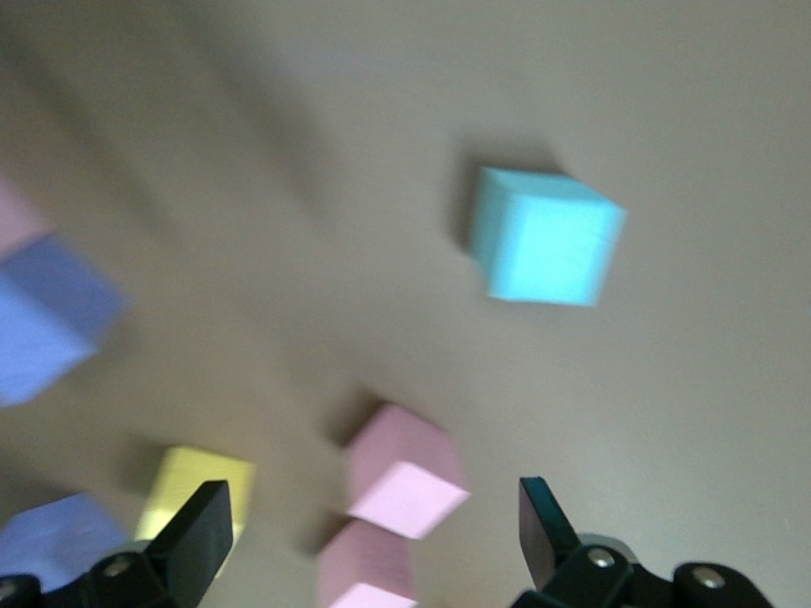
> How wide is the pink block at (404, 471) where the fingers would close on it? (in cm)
9.6
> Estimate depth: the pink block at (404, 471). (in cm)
33.0
